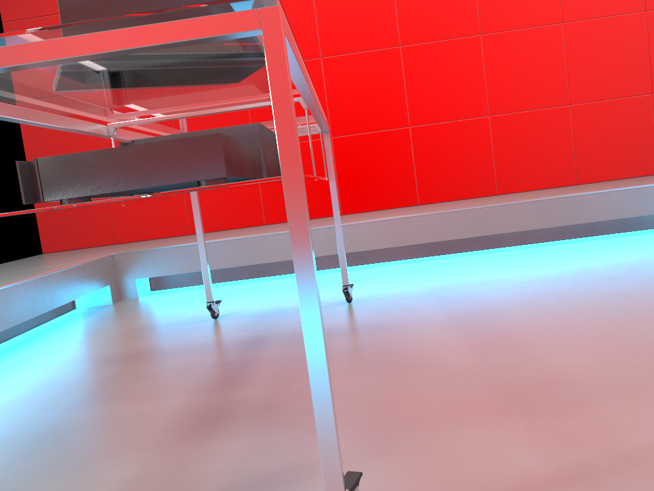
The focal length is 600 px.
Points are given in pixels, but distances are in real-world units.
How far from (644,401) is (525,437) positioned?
0.26 metres

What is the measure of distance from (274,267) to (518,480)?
2508 mm

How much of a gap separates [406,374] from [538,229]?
209cm

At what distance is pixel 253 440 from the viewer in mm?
1143

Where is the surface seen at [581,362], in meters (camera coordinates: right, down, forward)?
(0.56, 0.26, 1.33)

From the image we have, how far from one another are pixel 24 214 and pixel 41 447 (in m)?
0.62

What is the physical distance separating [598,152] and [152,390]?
3235mm

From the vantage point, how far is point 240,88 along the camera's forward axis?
49.9 inches

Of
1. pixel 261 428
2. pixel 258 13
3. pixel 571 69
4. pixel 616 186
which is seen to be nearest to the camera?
pixel 258 13

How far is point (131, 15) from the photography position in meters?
0.71

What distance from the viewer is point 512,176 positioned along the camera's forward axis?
3798 millimetres

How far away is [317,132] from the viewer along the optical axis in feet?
7.27

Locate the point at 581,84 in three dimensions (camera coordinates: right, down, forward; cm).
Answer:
(158, -100, 372)

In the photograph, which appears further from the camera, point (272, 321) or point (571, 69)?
point (571, 69)

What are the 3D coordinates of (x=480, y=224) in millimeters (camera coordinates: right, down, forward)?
(775, -105, 3044)

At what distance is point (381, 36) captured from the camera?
12.3 feet

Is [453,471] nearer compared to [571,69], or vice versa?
[453,471]

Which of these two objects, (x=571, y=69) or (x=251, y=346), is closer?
(x=251, y=346)

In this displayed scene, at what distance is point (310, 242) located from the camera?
0.73 metres

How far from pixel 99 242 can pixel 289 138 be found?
140 inches

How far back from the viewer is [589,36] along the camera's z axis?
3689mm

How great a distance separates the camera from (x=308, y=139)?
382 centimetres

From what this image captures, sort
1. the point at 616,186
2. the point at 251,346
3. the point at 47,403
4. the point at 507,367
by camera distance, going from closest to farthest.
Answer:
the point at 507,367 → the point at 47,403 → the point at 251,346 → the point at 616,186
